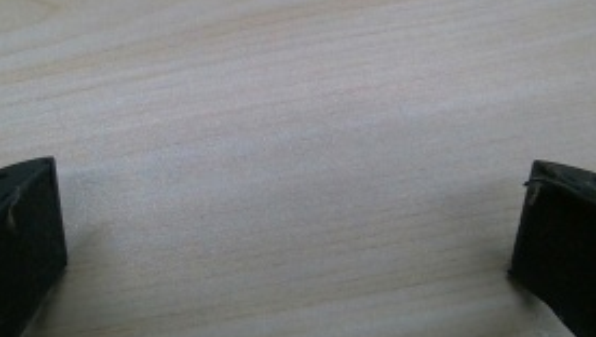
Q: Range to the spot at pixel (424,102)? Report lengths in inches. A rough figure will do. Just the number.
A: 5
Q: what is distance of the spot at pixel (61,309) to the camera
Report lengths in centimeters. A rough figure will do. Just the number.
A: 9
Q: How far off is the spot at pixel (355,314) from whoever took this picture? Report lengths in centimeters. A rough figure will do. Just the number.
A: 9
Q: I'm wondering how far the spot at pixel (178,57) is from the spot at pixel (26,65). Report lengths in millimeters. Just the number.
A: 38
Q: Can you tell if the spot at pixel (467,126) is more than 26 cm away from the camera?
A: No
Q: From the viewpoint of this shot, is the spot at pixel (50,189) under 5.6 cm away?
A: No
